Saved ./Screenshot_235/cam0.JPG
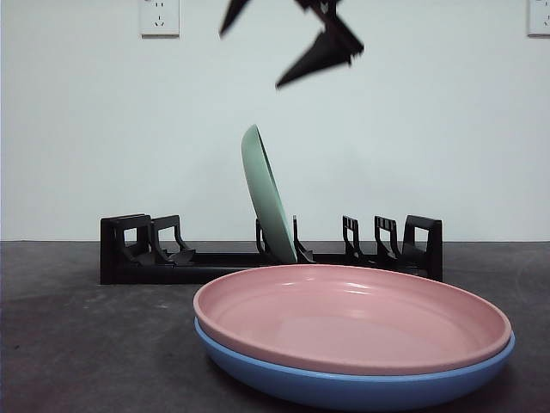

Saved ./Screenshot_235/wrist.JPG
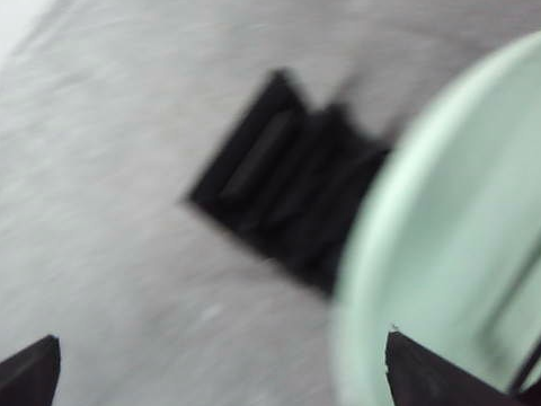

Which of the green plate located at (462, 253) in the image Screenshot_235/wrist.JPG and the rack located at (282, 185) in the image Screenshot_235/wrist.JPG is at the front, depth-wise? The green plate, I think.
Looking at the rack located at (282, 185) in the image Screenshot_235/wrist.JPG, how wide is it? I'd say 10.6 centimeters.
